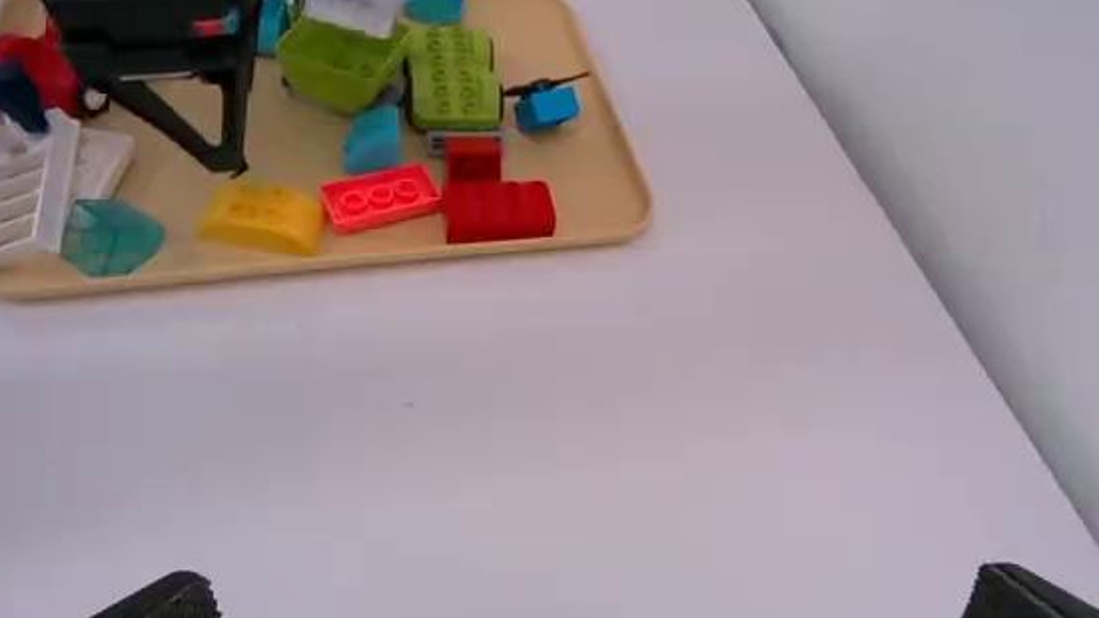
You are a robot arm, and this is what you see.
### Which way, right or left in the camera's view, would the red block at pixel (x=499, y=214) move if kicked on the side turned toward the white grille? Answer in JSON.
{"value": "right"}

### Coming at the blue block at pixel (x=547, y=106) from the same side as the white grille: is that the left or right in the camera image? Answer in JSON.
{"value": "left"}

